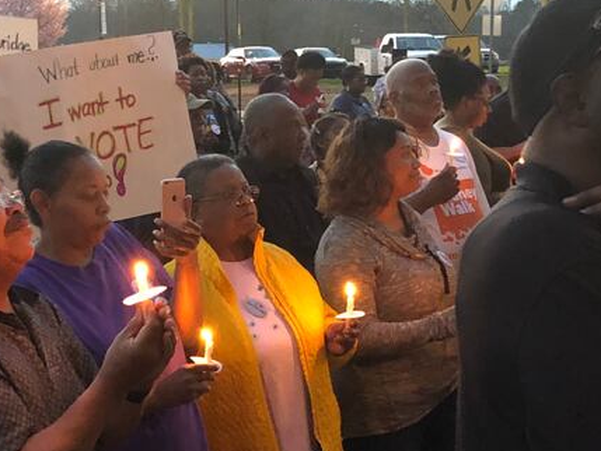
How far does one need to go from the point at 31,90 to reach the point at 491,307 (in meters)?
3.34

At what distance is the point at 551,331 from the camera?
4.90 feet

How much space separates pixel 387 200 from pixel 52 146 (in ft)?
4.76

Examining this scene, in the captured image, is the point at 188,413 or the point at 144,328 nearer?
the point at 144,328

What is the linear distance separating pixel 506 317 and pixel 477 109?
4.50 meters

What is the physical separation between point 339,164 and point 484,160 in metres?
1.89

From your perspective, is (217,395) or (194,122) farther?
(194,122)

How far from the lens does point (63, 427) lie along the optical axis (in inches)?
90.1

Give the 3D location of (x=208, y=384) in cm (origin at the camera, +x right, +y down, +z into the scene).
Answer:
(-28, 48, 297)

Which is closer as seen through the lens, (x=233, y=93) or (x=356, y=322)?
(x=356, y=322)

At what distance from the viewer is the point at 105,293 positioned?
3.17 meters

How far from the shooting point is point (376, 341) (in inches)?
148

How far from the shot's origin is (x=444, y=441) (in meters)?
4.12

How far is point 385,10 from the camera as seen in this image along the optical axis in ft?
211

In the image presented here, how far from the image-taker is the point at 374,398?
3884mm

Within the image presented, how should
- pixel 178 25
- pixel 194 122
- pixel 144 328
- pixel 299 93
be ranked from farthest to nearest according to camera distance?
pixel 178 25 > pixel 299 93 > pixel 194 122 > pixel 144 328

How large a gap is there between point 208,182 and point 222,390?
76 cm

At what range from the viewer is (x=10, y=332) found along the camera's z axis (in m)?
2.44

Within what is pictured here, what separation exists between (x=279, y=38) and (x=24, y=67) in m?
56.6

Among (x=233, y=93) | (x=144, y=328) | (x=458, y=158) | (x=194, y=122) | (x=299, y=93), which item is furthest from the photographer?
(x=233, y=93)

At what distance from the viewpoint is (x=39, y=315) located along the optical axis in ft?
8.70

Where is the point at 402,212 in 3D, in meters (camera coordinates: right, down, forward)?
(0.44, -0.06, 4.20)

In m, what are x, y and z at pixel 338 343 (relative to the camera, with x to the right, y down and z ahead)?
(0.14, 0.44, 3.62)
